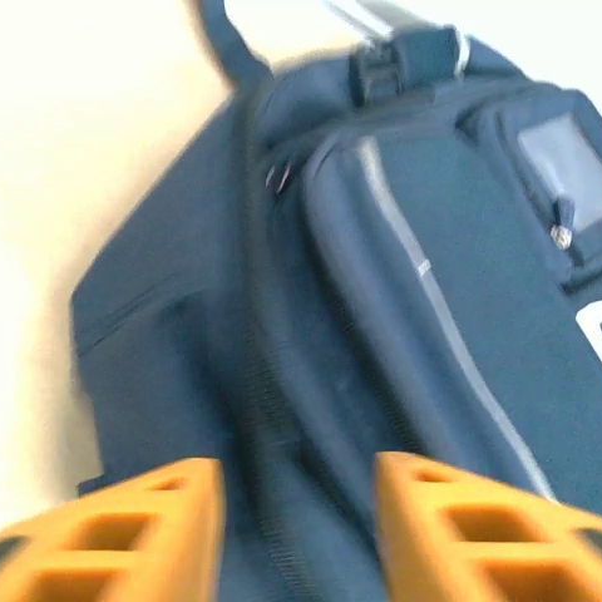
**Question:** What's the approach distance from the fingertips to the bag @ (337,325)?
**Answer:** Close to 5.8 cm.

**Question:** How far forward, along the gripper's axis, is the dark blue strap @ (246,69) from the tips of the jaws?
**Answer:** 19.7 cm forward.

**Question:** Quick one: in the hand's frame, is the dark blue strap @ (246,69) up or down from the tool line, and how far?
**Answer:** Go 6.8 cm up.

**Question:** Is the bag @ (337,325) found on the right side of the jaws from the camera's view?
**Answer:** yes

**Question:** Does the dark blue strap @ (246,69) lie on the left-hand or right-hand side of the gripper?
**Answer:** Should be left.

